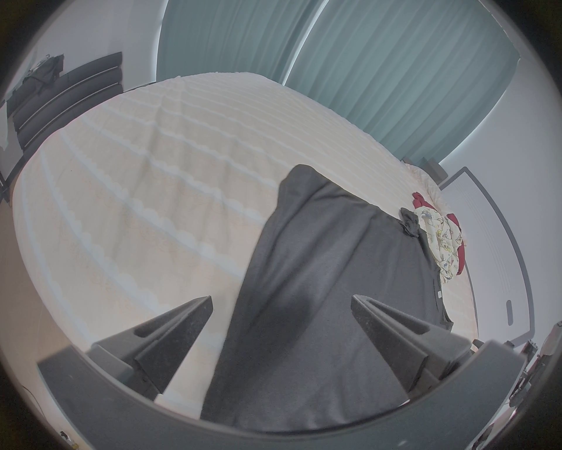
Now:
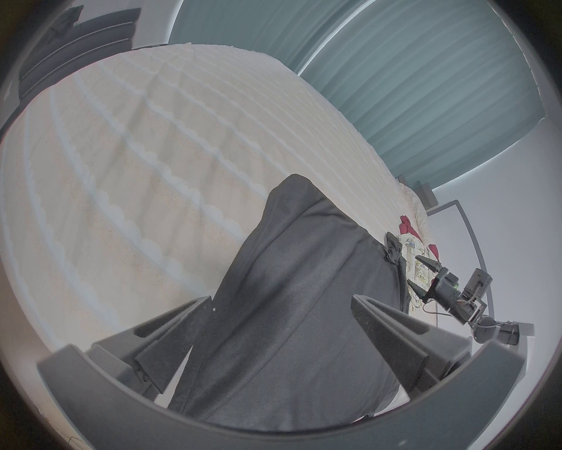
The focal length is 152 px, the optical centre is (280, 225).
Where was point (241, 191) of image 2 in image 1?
[254, 186]
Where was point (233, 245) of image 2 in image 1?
[256, 228]
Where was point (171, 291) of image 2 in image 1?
[205, 271]
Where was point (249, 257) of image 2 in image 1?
[271, 235]
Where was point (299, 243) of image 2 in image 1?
[314, 221]
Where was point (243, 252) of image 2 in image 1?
[265, 232]
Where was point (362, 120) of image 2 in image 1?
[354, 111]
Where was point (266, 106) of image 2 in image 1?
[261, 117]
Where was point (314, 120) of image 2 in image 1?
[307, 120]
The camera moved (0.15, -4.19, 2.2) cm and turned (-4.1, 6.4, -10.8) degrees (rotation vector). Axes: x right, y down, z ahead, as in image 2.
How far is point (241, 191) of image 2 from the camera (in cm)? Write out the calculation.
Same point in image 1: (254, 186)
Lens distortion: small
Corrected for the turn = (254, 186) rotated by (4.1, -6.4, 10.8) degrees = (245, 167)
Disparity in y = 167 - 191 = -24 px
Pixels from centre = 167 - 225 = -58 px
Depth = (focal length * move down - pixels from centre * move ahead) / disparity = (152 * (-4.19) - (-58) * 2.2) / (-24) = (-636.88 - (-127.6)) / (-24) = -509.28 / (-24) = 21.2 cm
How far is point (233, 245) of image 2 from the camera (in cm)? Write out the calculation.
Same point in image 1: (256, 228)
Lens distortion: small
Corrected for the turn = (256, 228) rotated by (4.1, -6.4, 10.8) degrees = (239, 211)
Disparity in y = 211 - 245 = -34 px
Pixels from centre = 211 - 225 = -14 px
Depth = (focal length * move down - pixels from centre * move ahead) / disparity = (152 * (-4.19) - (-14) * 2.2) / (-34) = (-636.88 - (-30.8)) / (-34) = -606.08 / (-34) = 17.8 cm
